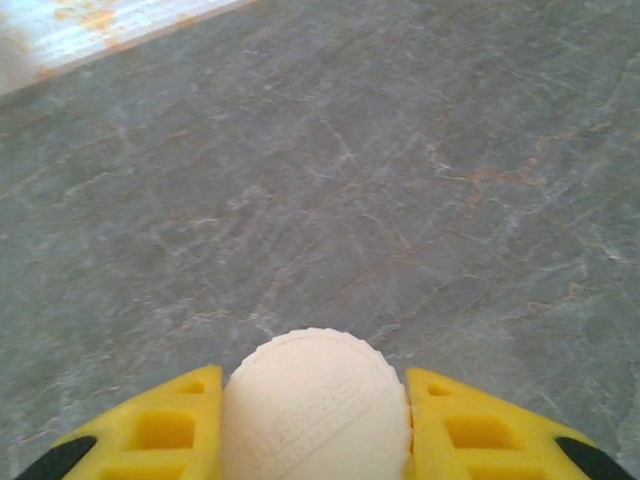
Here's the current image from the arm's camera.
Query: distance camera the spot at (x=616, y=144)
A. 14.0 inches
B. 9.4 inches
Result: B
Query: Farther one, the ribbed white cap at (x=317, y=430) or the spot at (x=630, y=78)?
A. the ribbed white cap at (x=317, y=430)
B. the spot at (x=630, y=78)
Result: B
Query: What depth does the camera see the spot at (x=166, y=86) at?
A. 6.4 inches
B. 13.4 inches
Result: B
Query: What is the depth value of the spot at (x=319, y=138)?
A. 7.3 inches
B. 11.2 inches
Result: B
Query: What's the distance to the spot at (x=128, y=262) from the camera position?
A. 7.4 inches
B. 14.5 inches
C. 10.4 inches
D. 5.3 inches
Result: C
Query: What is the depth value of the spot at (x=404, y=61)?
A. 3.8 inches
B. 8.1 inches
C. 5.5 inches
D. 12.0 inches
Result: D
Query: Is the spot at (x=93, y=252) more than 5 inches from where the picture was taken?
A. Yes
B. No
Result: A
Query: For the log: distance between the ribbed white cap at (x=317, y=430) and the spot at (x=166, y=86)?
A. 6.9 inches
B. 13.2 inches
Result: B
